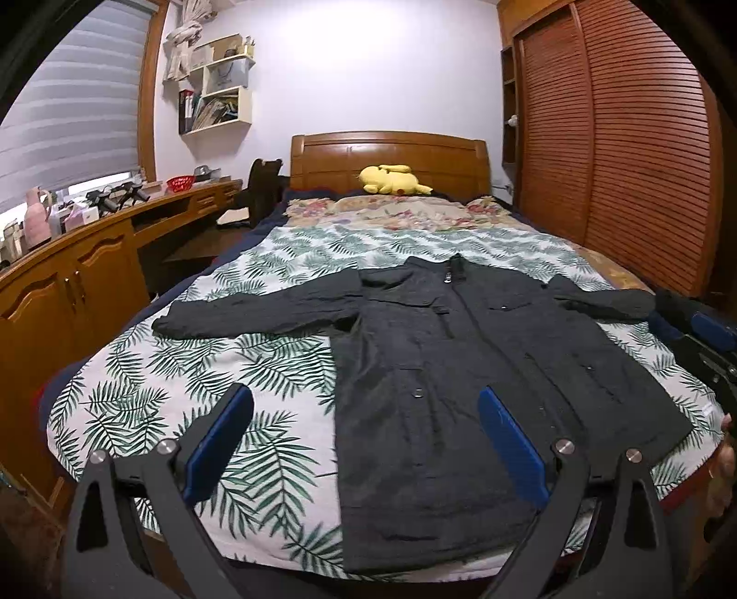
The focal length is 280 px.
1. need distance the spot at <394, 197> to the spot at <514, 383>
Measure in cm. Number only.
155.0
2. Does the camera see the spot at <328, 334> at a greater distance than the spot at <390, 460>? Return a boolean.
True
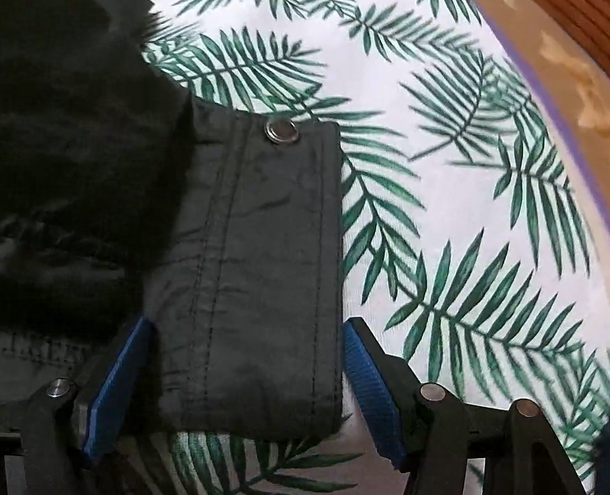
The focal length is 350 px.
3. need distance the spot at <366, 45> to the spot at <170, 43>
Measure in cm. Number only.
12.9
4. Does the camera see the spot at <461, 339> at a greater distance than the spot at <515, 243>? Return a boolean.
False
